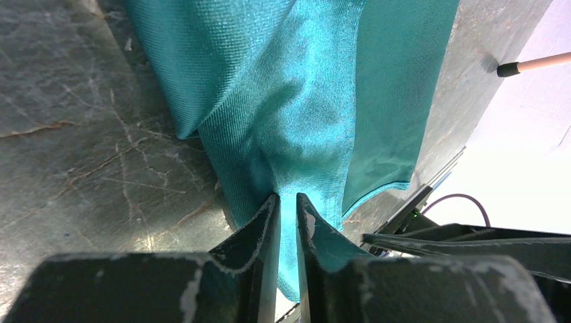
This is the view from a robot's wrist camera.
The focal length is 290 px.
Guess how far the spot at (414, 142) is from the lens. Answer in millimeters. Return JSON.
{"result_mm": 245}
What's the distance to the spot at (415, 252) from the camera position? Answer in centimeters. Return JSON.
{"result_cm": 14.7}
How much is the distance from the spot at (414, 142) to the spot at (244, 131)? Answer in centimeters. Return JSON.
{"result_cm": 18.6}
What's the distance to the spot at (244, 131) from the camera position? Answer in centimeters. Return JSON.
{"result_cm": 10.4}
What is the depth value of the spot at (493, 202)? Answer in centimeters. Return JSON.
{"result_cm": 67.7}
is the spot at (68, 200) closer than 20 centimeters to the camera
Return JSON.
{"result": true}
